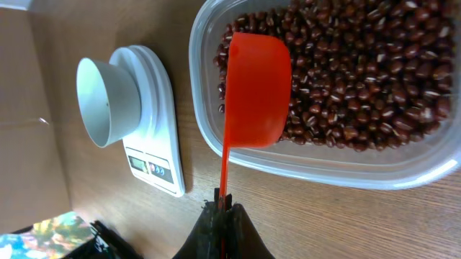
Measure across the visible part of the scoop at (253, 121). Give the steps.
True size ≈ 2.7 cm
Opposite edges: (225, 120), (284, 124)
Size in the image = sqrt((284 - 225)^2 + (124 - 120)^2) = 59 px
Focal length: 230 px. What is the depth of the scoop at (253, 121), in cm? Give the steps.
Distance = focal length * true size / size in the image = 230 * 2.7 / 59 = 10.5 cm
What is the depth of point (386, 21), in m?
0.123
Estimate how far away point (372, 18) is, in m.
0.124
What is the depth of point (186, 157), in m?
0.336
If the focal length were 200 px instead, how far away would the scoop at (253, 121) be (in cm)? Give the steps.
Distance = focal length * true size / size in the image = 200 * 2.7 / 59 = 9.2 cm
